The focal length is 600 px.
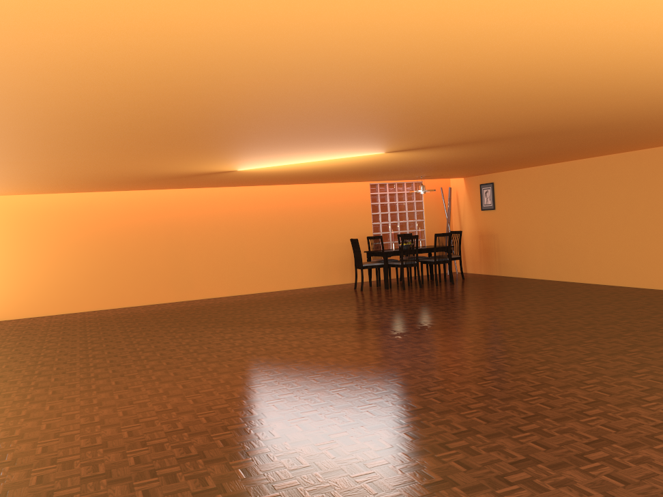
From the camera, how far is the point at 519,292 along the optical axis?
795cm

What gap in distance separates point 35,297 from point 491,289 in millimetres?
6443

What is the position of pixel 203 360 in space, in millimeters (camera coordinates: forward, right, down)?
(4982, -1054, 927)

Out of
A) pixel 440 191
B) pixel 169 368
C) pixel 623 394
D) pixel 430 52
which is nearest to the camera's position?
pixel 430 52

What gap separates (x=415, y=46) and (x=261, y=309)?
5899mm

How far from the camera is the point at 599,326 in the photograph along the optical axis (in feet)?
17.6

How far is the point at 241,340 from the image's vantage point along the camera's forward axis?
578cm

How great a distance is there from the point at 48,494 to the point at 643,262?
716 centimetres

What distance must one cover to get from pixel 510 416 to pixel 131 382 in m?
2.69

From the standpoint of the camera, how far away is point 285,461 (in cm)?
275

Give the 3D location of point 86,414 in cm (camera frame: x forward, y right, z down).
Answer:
(369, -149, 101)

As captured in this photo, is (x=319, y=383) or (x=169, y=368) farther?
(x=169, y=368)

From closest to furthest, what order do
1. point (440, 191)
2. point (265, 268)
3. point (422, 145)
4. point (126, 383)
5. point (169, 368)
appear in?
point (126, 383) < point (169, 368) < point (422, 145) < point (265, 268) < point (440, 191)

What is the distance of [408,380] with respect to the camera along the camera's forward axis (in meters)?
3.98

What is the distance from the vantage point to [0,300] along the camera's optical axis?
8.42 m

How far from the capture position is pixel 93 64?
2247mm

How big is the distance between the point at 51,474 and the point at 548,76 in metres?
3.02

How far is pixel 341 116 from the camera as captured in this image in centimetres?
372

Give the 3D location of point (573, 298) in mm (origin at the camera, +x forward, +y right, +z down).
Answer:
(7059, 2822, 587)

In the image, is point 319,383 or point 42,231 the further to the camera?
point 42,231

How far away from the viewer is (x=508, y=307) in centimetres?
672

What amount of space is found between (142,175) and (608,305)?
521 centimetres

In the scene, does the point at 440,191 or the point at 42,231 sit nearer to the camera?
the point at 42,231
